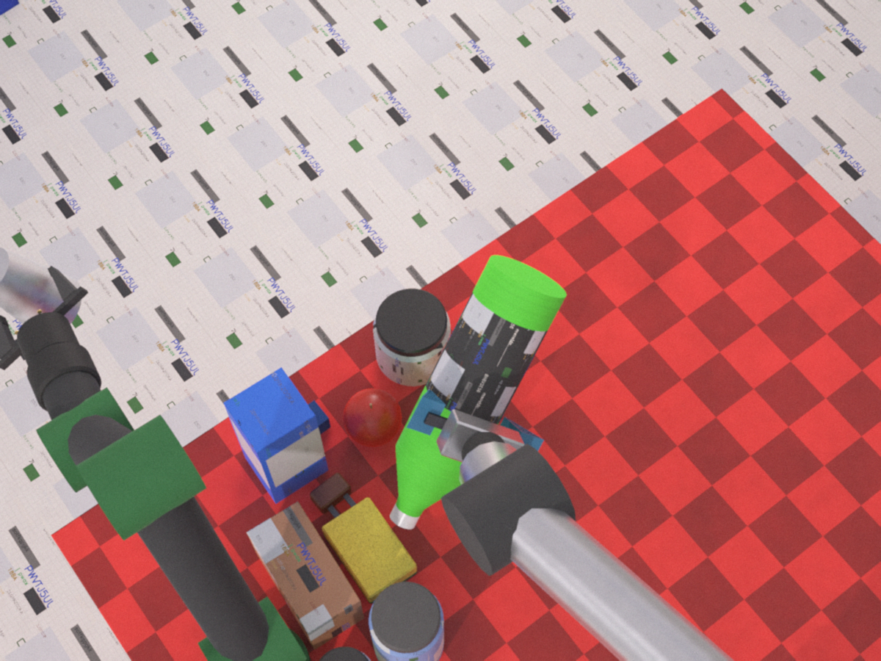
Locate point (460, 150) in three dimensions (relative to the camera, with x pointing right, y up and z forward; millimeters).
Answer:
(37, 333, 2423)

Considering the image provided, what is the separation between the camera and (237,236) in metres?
2.35

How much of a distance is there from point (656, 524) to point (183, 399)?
100.7 centimetres

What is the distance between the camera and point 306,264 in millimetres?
2322

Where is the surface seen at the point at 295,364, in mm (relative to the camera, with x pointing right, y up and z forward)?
(-247, -58, 2240)

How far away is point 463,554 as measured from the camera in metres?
1.46

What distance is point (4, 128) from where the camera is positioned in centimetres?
244.4

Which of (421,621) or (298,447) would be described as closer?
(421,621)

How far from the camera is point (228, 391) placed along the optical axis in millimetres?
2219

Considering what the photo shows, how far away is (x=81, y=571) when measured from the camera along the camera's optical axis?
4.762 feet

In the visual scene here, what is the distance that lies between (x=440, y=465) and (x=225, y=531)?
272mm

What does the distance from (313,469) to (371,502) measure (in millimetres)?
75

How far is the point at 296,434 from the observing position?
1.36m

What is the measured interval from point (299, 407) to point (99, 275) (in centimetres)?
108.1

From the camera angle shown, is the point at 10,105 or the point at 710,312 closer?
the point at 710,312

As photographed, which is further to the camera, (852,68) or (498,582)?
(852,68)

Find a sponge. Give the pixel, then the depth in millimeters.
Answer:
[369,549], 1432 millimeters

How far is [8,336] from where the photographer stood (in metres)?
1.43
